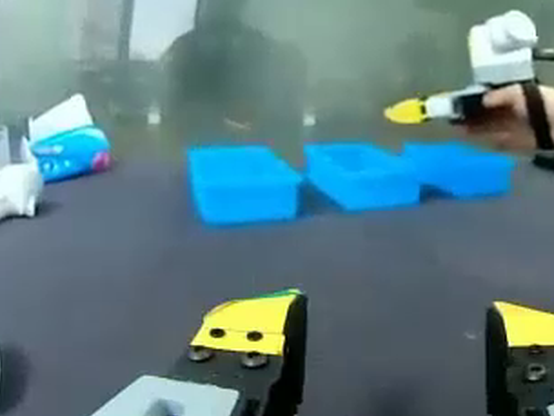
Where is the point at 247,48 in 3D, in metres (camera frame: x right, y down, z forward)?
(-0.062, -0.270, 0.634)

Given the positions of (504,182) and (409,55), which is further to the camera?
(409,55)

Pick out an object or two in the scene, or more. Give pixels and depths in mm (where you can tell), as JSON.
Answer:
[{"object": "dark tabletop", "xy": [409, 262], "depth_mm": 349}, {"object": "tissue pack", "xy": [69, 151]}]

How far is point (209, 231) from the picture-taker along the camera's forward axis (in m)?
0.415

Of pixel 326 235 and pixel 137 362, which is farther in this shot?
pixel 326 235

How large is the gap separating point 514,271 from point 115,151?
0.627 metres

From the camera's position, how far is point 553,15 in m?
0.770

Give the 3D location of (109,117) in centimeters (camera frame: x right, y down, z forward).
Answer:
(-30.0, -13.7, 61.7)

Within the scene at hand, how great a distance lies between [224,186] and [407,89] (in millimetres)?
515

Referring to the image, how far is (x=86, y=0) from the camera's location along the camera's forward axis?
53.2 cm

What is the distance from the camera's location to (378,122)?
752 mm

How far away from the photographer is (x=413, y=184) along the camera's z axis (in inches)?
19.06

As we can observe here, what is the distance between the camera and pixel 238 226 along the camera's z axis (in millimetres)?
429

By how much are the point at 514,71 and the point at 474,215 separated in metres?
0.213

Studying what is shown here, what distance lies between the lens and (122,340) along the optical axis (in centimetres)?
24.0

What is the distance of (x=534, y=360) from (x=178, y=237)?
1.196 feet

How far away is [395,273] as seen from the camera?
13.08 inches

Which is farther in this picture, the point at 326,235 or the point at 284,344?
the point at 326,235
